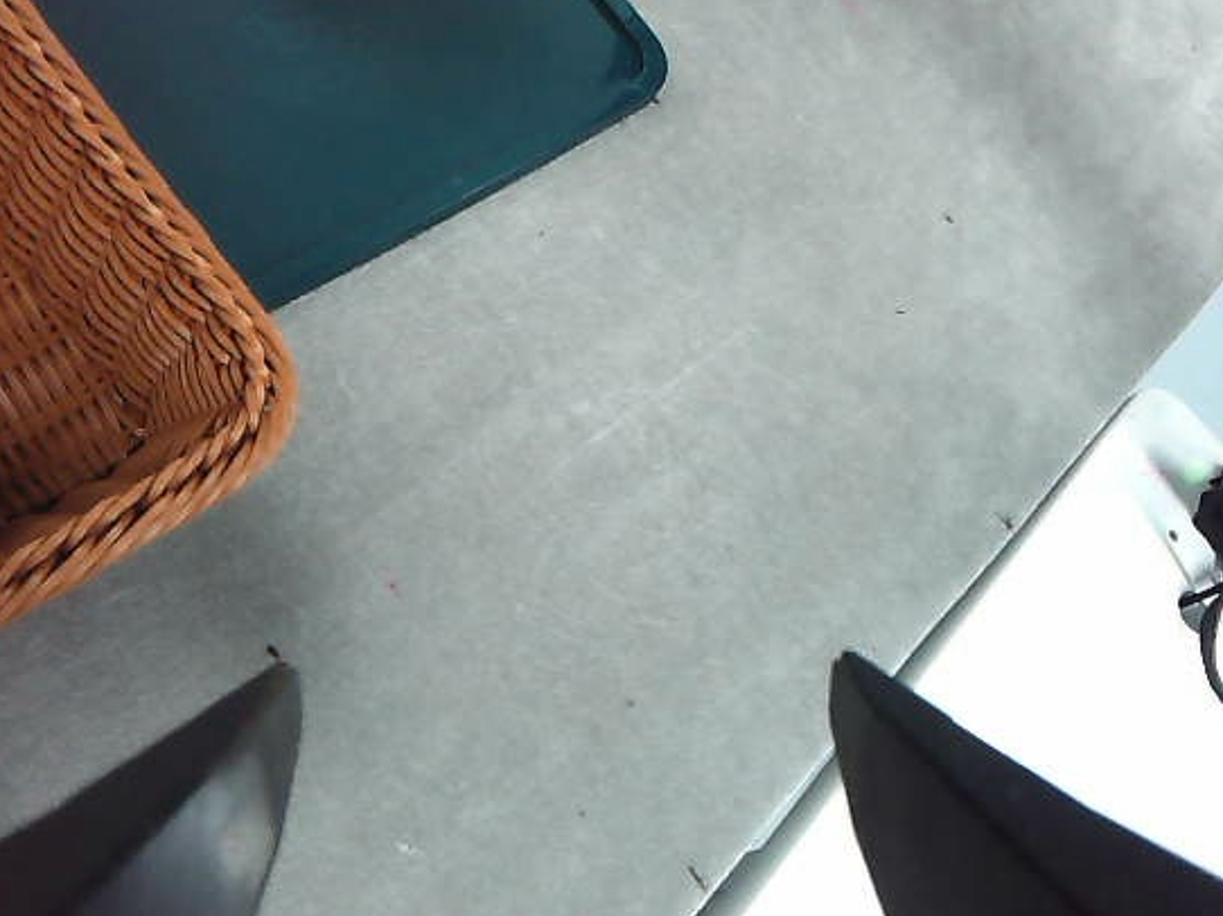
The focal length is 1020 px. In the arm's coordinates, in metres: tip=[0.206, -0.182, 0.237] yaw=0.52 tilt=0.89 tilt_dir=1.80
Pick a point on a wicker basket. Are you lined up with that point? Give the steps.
Wicker basket: pixel (138, 362)
Going straight down, the gripper lands at: (335, 863)
Offset right in the image ≈ -0.078 m
Offset up in the image ≈ 0.136 m
Image right, in the arm's axes = (cos(yaw), sin(yaw)) = (cos(0.52), sin(0.52)) = (0.868, 0.497)
Image up, in the arm's axes = (-sin(yaw), cos(yaw)) = (-0.497, 0.868)
Move = offset right · image right + offset up · image up = -0.078 · (0.868, 0.497) + 0.136 · (-0.497, 0.868) = (-0.135, 0.079) m
Target = tip + move = (0.206, -0.182) + (-0.135, 0.079) = (0.071, -0.103) m
Length of the move = √((-0.135)² + 0.079²) = 0.156 m
Lined up (within 0.02 m)? 0.156 ≥ 0.02, so no
